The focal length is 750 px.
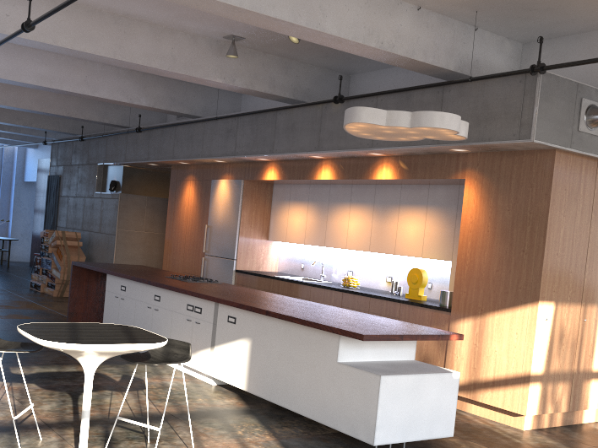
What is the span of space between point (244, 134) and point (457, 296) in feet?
14.0

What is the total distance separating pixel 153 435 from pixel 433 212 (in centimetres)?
466

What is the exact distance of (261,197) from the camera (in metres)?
11.8

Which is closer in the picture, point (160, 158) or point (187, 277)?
point (187, 277)

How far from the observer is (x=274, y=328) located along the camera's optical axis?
6912mm

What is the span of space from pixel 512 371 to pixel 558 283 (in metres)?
0.96

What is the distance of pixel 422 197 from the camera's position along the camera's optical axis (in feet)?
30.3

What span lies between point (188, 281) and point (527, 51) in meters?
4.74

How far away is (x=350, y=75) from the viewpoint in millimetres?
10596

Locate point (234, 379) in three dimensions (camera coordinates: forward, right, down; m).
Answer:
(7.40, -0.65, 1.56)

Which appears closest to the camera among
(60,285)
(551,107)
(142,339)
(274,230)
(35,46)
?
(142,339)

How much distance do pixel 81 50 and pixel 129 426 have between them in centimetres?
442

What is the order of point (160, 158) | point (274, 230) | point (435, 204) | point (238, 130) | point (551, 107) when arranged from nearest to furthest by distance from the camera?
point (551, 107), point (435, 204), point (238, 130), point (274, 230), point (160, 158)

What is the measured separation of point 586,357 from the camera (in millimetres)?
7611

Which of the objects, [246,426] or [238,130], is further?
[238,130]

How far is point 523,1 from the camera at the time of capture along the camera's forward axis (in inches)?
271

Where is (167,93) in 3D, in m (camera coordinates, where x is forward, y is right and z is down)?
(12.13, -2.11, -2.10)

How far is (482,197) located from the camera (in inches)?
306

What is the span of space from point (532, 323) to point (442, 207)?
2.23 m

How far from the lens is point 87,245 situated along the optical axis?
50.7ft

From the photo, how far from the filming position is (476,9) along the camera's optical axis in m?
7.25

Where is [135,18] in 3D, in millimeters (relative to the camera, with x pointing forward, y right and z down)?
(8698, -1874, -2353)

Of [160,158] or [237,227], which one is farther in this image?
[160,158]
